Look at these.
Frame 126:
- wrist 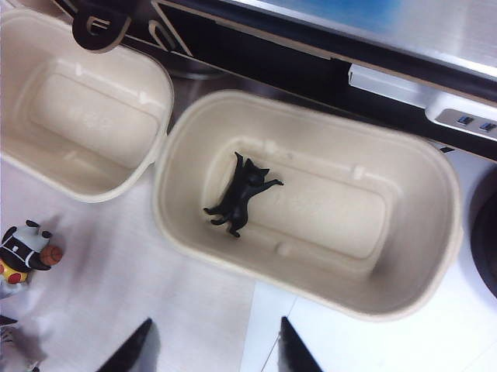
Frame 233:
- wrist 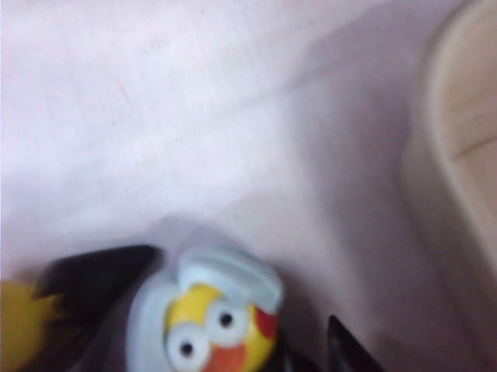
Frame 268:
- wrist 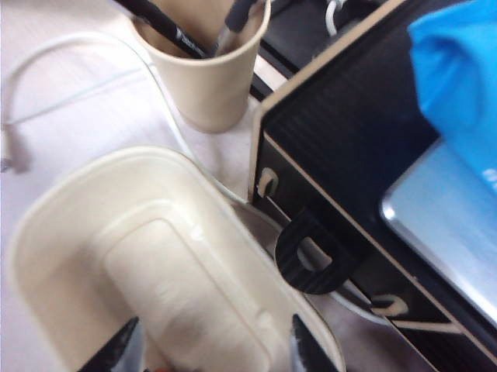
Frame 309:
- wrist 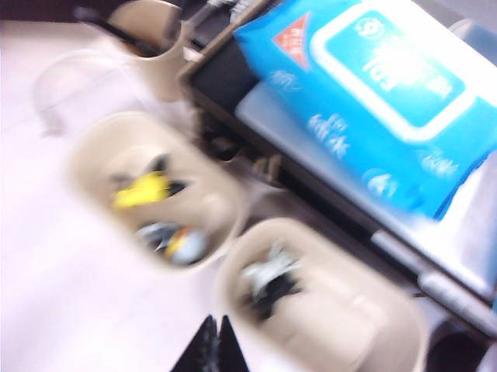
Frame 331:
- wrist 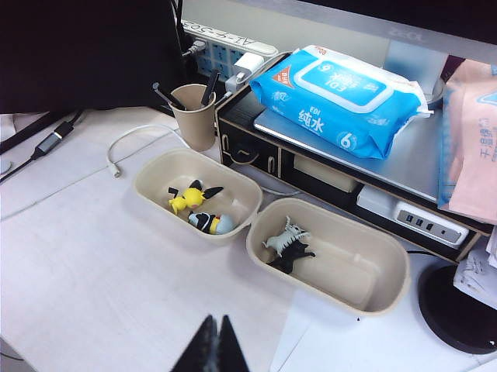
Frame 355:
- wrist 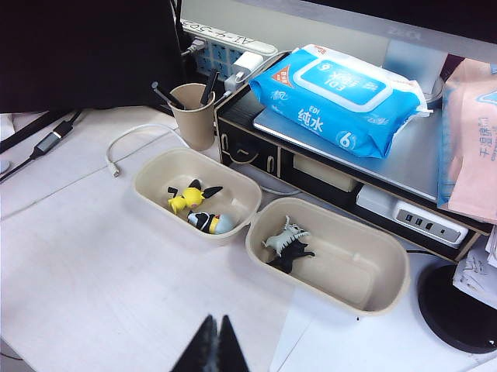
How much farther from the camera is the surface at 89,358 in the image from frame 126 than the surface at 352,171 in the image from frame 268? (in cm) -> 14 cm.
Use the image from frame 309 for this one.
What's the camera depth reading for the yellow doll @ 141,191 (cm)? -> 37 cm.
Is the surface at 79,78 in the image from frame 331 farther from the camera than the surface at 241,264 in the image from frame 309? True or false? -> True.
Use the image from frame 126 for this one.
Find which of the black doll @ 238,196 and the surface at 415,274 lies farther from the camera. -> The black doll @ 238,196.
